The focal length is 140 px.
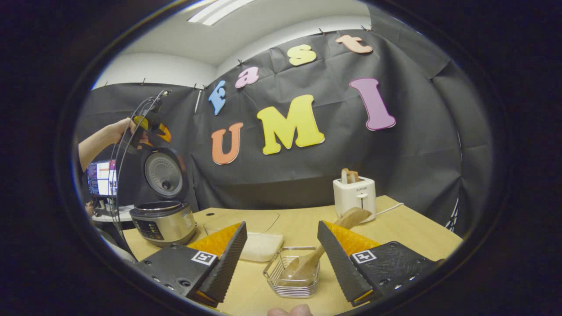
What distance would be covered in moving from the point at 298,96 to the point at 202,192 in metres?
1.05

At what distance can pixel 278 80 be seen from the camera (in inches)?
28.39

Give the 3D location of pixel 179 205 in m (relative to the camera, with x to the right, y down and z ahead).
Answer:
(-0.352, 0.138, 0.402)

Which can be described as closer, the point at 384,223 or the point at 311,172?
the point at 384,223

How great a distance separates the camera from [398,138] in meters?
0.48

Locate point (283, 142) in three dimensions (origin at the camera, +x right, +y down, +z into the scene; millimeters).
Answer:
(20, -168, 733)

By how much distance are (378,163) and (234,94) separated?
1.04m

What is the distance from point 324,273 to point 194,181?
1.18 metres

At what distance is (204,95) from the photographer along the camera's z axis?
1.05m

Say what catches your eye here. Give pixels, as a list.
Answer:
- chopstick holder (293, 276)
- bench (408, 230)

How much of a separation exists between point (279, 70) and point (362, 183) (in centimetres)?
87.8

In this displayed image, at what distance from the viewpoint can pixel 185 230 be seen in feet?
1.22

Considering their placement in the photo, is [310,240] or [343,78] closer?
[310,240]

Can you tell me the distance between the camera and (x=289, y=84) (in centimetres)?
69.3

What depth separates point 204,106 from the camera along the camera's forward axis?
3.390ft

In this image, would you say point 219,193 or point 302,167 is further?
point 219,193

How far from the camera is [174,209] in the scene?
36.4 cm

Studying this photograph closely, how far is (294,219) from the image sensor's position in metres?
0.58
